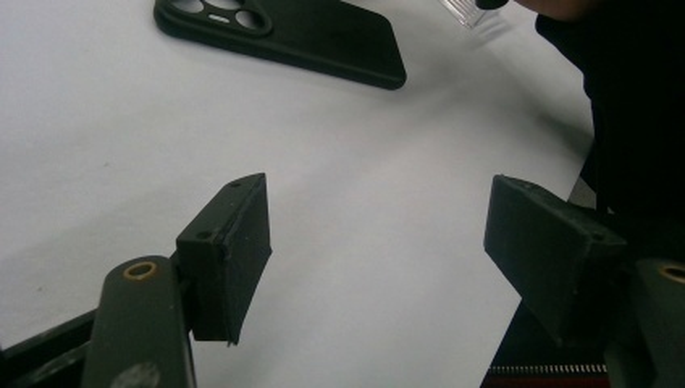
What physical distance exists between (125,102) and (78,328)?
0.137m

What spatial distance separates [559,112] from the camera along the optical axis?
353 mm

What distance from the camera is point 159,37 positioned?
0.631ft

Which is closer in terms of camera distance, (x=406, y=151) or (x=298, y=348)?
(x=298, y=348)

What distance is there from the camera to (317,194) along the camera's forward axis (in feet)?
0.607

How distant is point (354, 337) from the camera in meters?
0.157

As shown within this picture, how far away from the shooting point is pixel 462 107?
284 mm

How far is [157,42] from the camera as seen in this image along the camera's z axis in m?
0.190

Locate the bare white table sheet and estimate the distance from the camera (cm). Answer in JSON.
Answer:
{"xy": [121, 146], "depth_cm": 15.5}

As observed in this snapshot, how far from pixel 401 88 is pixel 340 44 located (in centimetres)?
5.6

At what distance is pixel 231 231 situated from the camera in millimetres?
73

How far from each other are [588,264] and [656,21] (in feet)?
0.906

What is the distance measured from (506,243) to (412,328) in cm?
9.2

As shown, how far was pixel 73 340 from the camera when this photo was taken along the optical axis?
0.196 feet

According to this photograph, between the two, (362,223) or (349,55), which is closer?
(362,223)

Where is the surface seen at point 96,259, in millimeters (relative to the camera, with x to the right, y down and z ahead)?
(-92, 24, 130)

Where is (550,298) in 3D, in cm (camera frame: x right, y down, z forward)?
(4.6, 2.3, 7.8)

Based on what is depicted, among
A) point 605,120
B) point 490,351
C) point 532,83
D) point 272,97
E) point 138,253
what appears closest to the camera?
point 138,253
